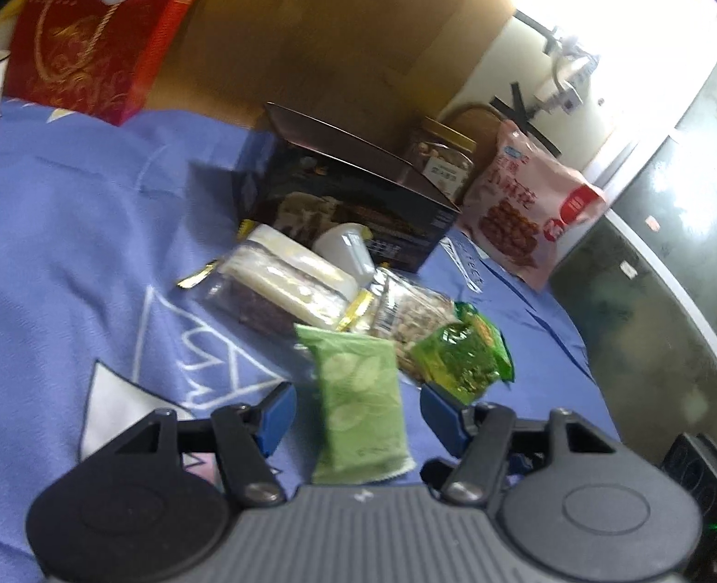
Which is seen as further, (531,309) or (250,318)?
(531,309)

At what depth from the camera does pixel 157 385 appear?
5.53 inches

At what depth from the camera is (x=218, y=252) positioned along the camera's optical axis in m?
0.229

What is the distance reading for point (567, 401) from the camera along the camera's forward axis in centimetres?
37.1

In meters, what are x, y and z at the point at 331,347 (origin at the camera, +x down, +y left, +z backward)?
(0.027, 0.013, -0.164)

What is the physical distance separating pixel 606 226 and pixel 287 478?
30.77 inches

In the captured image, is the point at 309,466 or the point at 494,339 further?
the point at 494,339

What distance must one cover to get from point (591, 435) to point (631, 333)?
0.664 m

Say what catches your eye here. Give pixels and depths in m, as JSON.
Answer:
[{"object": "pale green packet", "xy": [361, 407], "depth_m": 0.164}]

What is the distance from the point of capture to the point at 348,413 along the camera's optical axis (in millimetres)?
161

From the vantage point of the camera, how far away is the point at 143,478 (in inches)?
2.13

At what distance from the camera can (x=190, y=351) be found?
0.539ft

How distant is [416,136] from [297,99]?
0.608 feet

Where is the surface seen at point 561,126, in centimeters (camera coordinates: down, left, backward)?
(-34.8, -41.7, -56.3)

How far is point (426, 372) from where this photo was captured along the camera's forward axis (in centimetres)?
24.6

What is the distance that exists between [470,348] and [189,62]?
49.1 cm

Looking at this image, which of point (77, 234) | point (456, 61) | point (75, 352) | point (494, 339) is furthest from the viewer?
point (456, 61)

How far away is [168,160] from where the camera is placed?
26.8 centimetres
